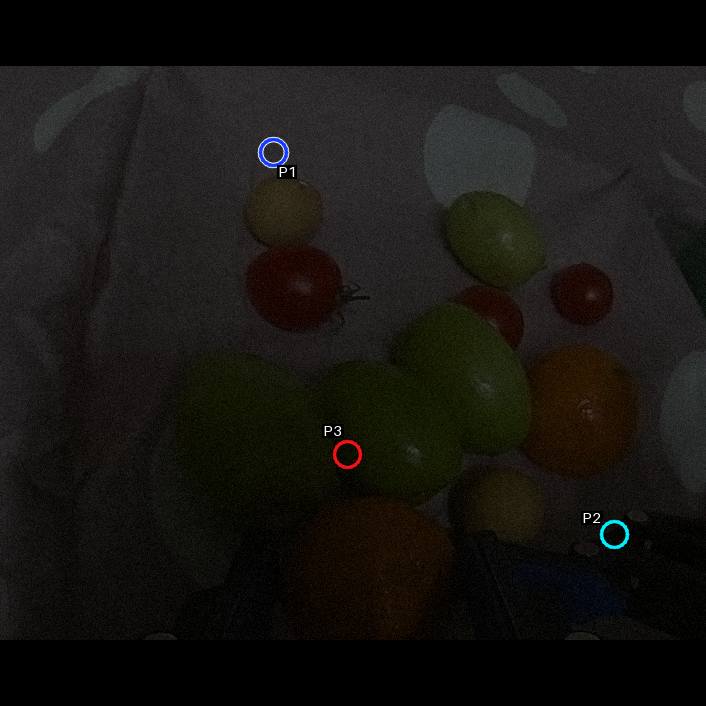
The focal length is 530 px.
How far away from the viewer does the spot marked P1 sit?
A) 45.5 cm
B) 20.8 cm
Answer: B
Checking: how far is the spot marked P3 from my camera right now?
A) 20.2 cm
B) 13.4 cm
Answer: B
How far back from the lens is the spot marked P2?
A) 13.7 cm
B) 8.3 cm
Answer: A
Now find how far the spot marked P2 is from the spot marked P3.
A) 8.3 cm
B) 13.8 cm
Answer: A
